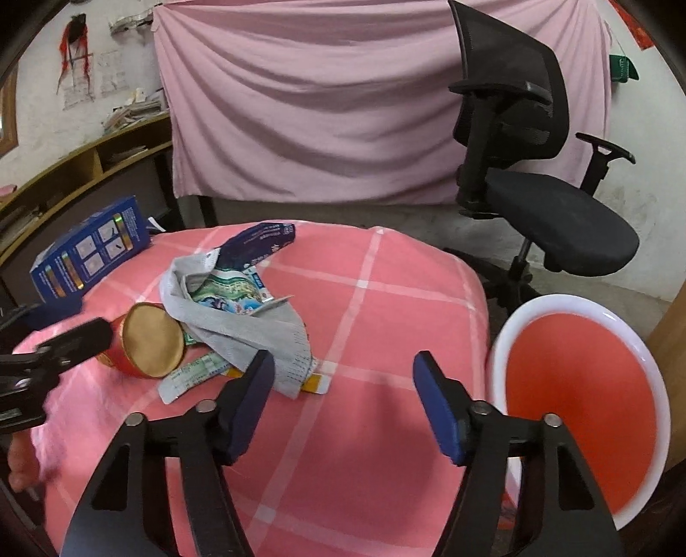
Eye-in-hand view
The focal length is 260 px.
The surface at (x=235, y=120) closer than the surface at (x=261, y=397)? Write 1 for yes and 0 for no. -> 0
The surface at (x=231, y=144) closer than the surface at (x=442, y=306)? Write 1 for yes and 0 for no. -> 0
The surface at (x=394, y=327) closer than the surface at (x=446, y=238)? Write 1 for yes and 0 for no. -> 1
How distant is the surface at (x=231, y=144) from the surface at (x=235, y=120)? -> 103 mm
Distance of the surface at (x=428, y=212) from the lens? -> 1033 mm
